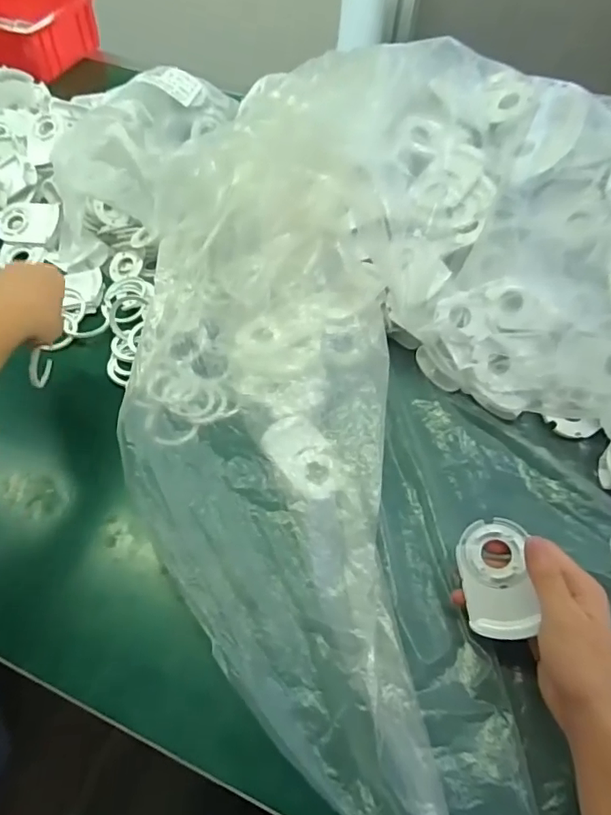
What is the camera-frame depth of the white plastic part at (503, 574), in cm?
40.1
